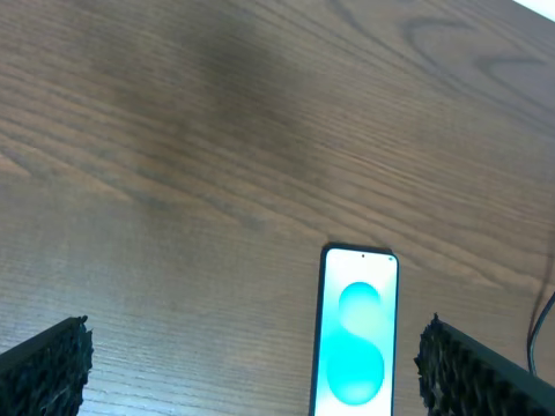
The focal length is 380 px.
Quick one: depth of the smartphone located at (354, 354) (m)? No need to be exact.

0.31 metres

